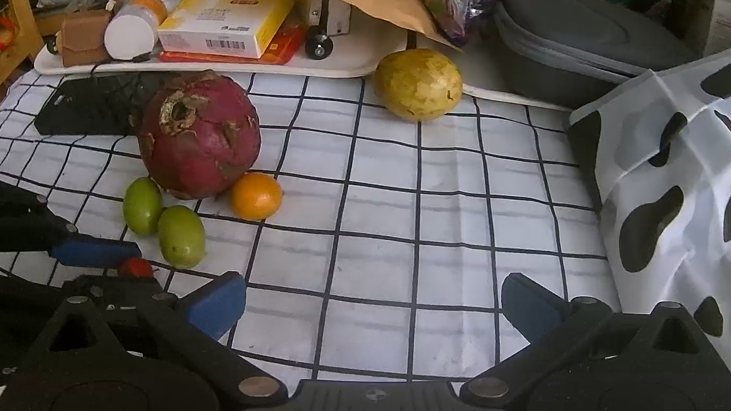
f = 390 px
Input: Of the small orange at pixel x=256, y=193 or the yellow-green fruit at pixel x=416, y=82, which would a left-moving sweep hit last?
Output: The small orange
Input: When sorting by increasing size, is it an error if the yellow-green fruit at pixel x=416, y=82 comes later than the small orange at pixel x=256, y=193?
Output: No
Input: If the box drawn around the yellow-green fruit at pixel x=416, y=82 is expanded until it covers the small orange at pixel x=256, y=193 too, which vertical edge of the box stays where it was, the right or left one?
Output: Right
